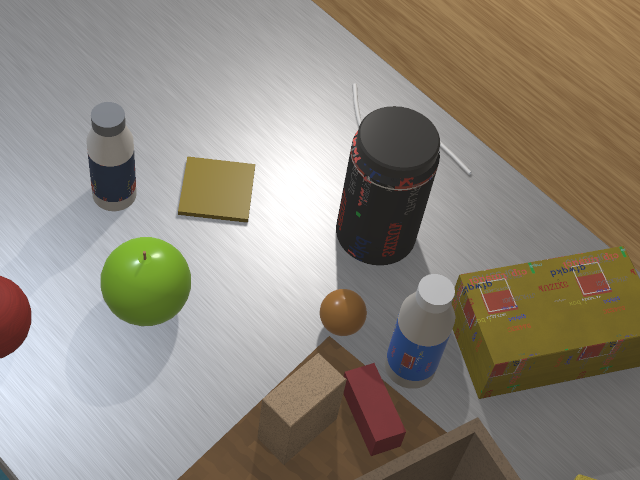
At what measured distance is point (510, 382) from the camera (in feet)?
3.266

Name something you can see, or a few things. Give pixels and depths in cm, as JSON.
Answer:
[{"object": "bottle", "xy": [421, 333], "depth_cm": 93.2}, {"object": "ball", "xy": [343, 312], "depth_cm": 99.8}]

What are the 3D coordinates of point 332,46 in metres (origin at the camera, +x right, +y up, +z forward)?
(0.014, 0.213, 1.239)

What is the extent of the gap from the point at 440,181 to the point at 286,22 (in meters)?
0.265

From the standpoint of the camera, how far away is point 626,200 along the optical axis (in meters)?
1.254

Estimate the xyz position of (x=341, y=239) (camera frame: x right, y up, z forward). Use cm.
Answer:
(2.1, 0.0, 107.6)

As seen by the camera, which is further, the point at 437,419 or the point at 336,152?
the point at 336,152

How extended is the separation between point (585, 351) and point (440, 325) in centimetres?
14.5

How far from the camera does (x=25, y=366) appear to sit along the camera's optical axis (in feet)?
3.226

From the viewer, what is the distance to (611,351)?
99.7cm

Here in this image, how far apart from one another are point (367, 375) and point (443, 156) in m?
0.292

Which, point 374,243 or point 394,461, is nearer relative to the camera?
point 394,461

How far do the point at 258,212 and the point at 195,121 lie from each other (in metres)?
0.130

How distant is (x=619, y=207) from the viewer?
49.95 inches

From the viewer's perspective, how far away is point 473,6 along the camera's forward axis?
1.270 m

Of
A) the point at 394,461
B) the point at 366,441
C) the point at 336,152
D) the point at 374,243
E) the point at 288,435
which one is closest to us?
the point at 394,461

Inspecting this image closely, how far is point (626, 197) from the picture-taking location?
1251 millimetres

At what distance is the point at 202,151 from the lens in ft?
3.734
